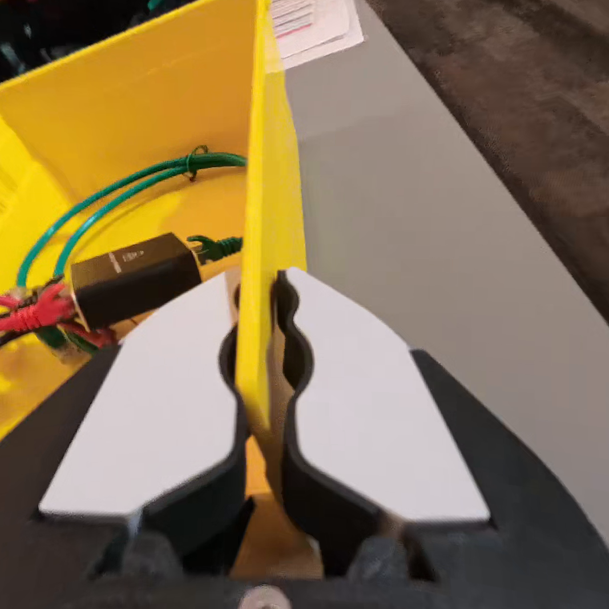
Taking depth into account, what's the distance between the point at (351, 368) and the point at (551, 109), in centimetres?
approx. 161.2 centimeters
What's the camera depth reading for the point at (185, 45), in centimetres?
approx. 28.3 centimeters
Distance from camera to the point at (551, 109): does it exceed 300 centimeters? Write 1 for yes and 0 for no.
0
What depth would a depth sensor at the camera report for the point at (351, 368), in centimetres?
approx. 9.2 centimeters
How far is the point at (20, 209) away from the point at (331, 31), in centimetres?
approx. 32.7 centimeters
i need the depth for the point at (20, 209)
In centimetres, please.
approx. 30.0 centimeters
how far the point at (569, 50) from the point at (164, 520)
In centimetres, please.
approx. 194.5 centimeters
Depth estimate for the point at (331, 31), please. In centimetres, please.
approx. 44.1 centimeters
